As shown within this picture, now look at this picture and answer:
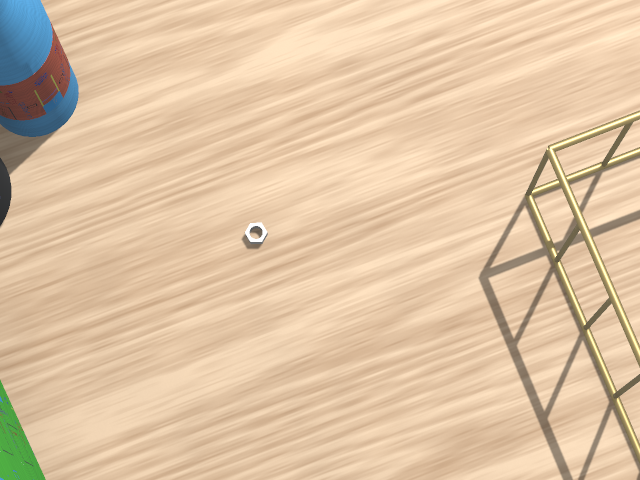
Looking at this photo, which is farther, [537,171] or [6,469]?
[537,171]

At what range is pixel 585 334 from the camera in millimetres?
1129

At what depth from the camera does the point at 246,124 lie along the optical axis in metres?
1.16

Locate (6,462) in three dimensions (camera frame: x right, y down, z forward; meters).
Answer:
(-0.173, 0.123, 0.972)

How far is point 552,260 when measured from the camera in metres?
1.14

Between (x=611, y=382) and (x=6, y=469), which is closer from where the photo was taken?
(x=6, y=469)

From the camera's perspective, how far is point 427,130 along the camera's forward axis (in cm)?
116.3

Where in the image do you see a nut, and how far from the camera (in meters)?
[251,228], 1.144 meters

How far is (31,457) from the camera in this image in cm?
109.6

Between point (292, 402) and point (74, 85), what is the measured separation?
25.0 cm

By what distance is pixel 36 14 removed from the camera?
1.02m

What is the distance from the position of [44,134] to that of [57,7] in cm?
8.9

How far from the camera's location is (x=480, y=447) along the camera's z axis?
1119 millimetres

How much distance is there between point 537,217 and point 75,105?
0.31m

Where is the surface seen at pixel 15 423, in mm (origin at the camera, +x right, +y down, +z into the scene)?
(-190, 114, 1098)

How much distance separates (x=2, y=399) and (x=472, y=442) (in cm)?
29.6

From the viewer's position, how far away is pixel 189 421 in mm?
1123

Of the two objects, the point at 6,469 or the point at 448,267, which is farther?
the point at 448,267
